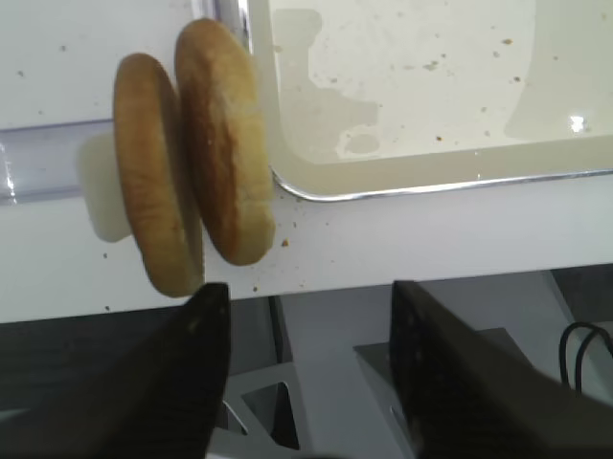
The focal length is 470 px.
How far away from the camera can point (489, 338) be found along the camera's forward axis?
0.483 metres

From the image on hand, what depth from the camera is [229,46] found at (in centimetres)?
14.6

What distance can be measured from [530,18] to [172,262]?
0.182 meters

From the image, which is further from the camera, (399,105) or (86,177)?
(399,105)

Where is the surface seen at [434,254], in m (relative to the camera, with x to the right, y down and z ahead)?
(0.067, 0.025, 0.247)

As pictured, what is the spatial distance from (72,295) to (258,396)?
20.3cm

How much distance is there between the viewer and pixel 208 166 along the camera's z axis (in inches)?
6.70

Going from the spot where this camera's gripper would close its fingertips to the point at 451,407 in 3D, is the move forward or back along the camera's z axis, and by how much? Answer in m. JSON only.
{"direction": "back", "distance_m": 0.043}

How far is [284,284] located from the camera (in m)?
0.248

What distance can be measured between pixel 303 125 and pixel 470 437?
16.7cm

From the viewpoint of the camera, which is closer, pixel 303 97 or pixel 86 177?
pixel 86 177

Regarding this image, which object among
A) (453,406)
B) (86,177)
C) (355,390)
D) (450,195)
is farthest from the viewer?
(355,390)

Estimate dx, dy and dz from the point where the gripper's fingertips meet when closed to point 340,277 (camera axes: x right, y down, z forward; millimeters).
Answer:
(16, 9, 128)

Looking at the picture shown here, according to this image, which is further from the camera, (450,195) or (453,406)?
(450,195)

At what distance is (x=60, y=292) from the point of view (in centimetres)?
24.2

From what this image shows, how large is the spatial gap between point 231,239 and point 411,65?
11.6 centimetres

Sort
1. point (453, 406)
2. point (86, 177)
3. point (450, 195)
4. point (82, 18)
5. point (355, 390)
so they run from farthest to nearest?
1. point (355, 390)
2. point (450, 195)
3. point (82, 18)
4. point (86, 177)
5. point (453, 406)

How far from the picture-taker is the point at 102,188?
16.5cm

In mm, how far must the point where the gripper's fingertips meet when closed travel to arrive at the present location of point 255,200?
41

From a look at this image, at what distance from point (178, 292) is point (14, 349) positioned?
3.629 ft

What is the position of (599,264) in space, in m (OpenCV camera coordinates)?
(0.162, 0.032, 0.263)

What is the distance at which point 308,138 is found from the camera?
0.720 feet

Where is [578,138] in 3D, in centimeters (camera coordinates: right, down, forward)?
(13.0, -3.3, 22.7)

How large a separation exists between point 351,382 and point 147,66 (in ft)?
1.315

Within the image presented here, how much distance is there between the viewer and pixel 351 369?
0.479 meters

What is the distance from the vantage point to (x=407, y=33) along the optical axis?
0.206 meters

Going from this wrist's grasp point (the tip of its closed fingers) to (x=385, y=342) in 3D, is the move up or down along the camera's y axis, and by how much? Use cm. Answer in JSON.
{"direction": "down", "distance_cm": 11.4}
